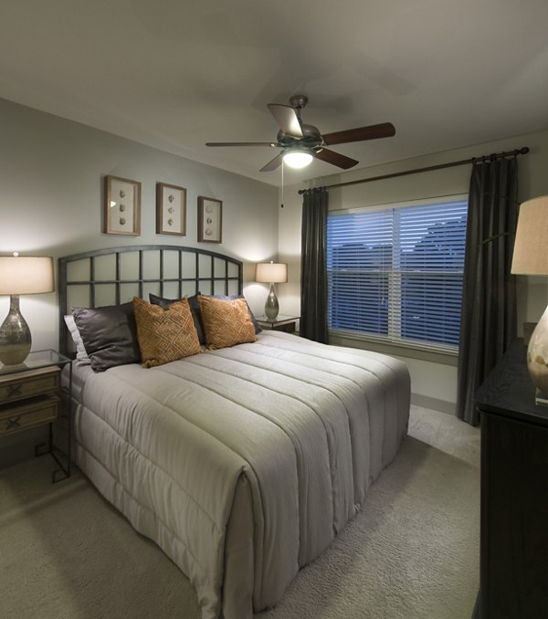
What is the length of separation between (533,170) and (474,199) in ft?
1.61

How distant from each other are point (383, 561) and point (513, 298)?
2.44 metres

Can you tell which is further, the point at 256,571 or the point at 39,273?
the point at 39,273

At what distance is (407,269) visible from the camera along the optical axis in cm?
376

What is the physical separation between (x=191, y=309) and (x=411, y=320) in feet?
7.94

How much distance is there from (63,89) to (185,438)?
2477mm

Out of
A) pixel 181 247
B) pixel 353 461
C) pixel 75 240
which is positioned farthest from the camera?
pixel 181 247

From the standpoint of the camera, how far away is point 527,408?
102 centimetres

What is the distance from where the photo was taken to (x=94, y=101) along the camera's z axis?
246cm

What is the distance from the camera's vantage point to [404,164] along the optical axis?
365 centimetres

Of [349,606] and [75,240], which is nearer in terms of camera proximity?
[349,606]

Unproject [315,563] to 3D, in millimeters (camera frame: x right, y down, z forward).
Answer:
(208, 1272, 1672)

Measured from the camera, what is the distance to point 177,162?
3512mm

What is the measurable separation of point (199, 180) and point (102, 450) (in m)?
2.87

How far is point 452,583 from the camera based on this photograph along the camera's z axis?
5.16ft

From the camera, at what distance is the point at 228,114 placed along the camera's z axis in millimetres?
2619

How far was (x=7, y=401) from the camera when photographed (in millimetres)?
2039

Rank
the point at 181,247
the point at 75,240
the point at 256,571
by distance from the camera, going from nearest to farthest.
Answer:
the point at 256,571, the point at 75,240, the point at 181,247

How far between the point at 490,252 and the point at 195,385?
111 inches

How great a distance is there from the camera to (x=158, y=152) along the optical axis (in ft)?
11.0

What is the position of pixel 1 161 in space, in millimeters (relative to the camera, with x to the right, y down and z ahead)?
(-1967, -1071, 2412)

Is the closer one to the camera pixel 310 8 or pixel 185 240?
pixel 310 8

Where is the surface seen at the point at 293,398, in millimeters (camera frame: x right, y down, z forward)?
(109, 495, 1857)
